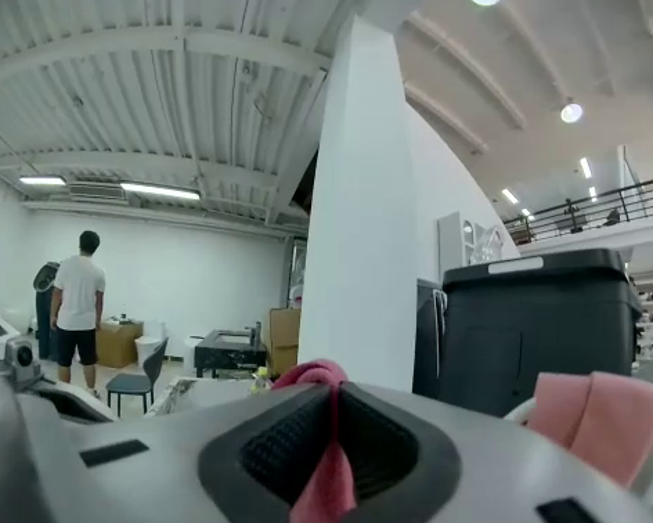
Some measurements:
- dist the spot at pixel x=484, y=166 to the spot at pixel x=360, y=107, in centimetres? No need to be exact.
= 596
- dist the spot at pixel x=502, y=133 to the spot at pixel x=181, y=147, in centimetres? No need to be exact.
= 645
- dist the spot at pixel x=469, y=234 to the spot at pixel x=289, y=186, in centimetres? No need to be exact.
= 213
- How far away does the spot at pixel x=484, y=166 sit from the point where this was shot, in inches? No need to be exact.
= 175
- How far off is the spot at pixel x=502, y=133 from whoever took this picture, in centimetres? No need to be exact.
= 375
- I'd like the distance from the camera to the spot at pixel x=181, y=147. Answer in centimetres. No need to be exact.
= 214
